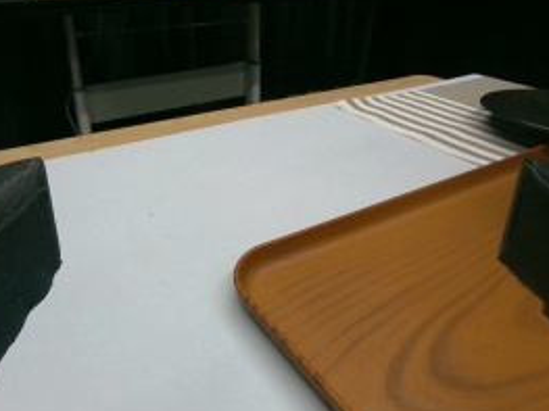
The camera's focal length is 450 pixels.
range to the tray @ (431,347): 9.0 inches
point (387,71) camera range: 55.8 inches
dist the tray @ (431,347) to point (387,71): 51.6 inches
